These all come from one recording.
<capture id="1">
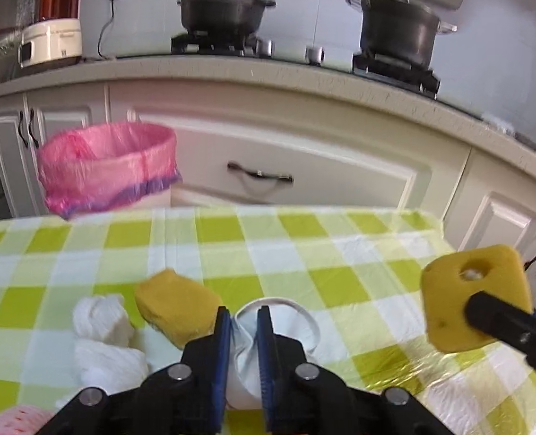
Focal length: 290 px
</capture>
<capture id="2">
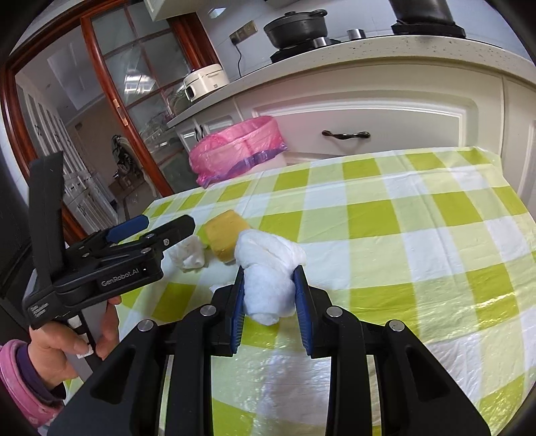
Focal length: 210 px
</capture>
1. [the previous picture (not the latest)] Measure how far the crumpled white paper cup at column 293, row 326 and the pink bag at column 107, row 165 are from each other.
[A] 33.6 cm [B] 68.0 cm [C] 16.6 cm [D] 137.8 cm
[A]
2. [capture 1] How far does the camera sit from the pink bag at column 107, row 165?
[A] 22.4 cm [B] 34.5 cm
[B]
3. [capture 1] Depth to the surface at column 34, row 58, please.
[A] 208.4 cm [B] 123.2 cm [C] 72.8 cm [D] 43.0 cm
[C]
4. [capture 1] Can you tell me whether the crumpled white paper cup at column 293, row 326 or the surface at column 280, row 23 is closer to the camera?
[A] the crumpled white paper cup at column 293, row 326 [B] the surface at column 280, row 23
[A]
